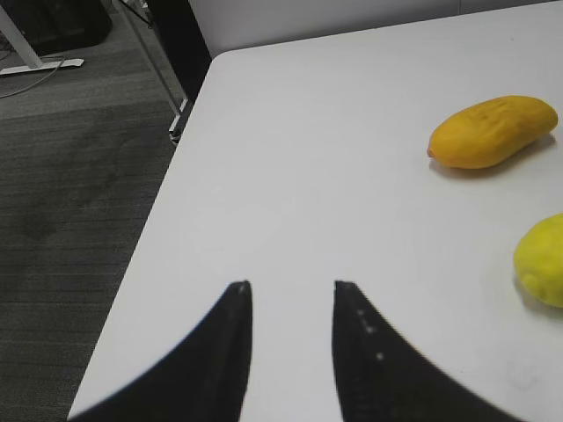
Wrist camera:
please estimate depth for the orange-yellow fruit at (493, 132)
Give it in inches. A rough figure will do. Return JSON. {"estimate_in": 14}
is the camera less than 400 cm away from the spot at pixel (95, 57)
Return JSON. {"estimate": true}
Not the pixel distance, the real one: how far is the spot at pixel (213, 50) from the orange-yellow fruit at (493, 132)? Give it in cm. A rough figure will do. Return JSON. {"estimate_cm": 43}
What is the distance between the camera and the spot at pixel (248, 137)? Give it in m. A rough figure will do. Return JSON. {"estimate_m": 0.49}
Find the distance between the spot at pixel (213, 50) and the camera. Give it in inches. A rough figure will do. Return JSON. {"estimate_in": 25}
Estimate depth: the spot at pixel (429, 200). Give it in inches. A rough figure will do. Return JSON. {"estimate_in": 15}
